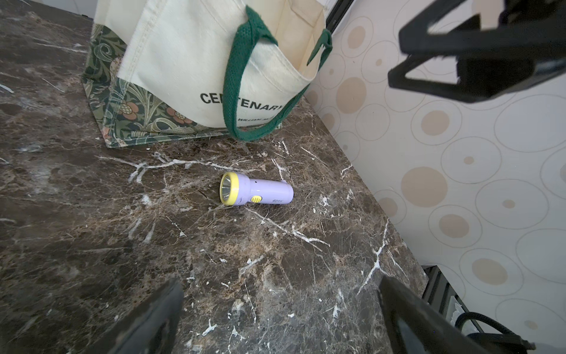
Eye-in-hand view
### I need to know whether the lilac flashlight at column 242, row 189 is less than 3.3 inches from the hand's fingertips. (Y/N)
N

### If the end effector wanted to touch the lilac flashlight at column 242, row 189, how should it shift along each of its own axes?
2.1 inches left, 2.1 inches down, 7.0 inches forward

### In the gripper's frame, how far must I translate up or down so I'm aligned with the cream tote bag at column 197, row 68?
3.5 inches up

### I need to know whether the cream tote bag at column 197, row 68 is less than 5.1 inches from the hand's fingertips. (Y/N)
N

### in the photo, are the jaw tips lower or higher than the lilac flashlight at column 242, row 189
lower

